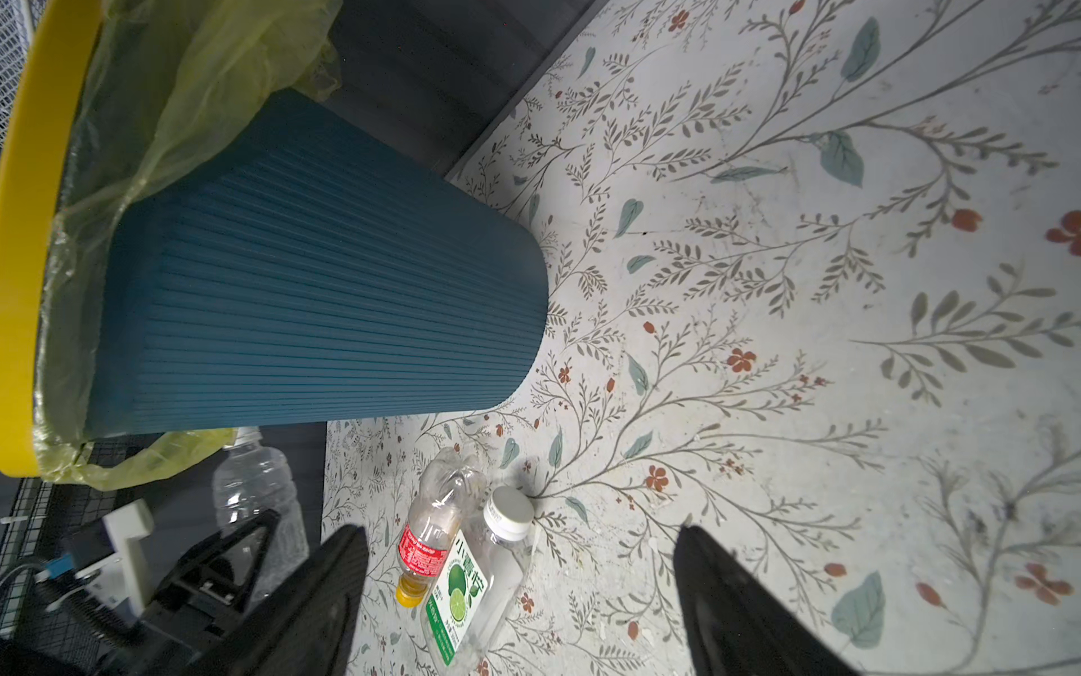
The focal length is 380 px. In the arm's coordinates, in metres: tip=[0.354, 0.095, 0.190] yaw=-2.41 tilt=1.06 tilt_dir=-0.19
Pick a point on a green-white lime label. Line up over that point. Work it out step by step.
Green-white lime label: at (459, 585)
Where the gripper would land: (752, 494)
Offset right in the picture ≈ -0.231 m
Offset up in the picture ≈ -0.079 m
Picture right, in the arm's axes = (cos(yaw), sin(yaw)) = (cos(-2.41), sin(-2.41)) = (-0.744, -0.668)
Picture up, in the arm's axes = (-sin(yaw), cos(yaw)) = (0.668, -0.744)
Move = offset right * picture right + offset up * picture up = -0.231 * (-0.744, -0.668) + (-0.079) * (0.668, -0.744) = (0.119, 0.213) m
Goal = tip + move = (0.354, 0.095) + (0.119, 0.213) = (0.473, 0.308) m
Distance to move = sqrt(0.119^2 + 0.213^2) = 0.244 m
Lined up to begin with (within 0.02 m)? 0.244 >= 0.02, so no
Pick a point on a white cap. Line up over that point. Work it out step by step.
White cap: at (508, 508)
Where the gripper would land: (752, 494)
Offset right in the picture ≈ -0.175 m
Offset up in the picture ≈ -0.017 m
Picture right, in the arm's axes = (cos(yaw), sin(yaw)) = (cos(-2.41), sin(-2.41)) = (-0.744, -0.668)
Picture up, in the arm's axes = (-sin(yaw), cos(yaw)) = (0.668, -0.744)
Move = offset right * picture right + offset up * picture up = -0.175 * (-0.744, -0.668) + (-0.017) * (0.668, -0.744) = (0.119, 0.130) m
Goal = tip + move = (0.354, 0.095) + (0.119, 0.130) = (0.473, 0.225) m
Distance to move = sqrt(0.119^2 + 0.130^2) = 0.176 m
Lined up to begin with (within 0.02 m)? 0.176 >= 0.02, so no
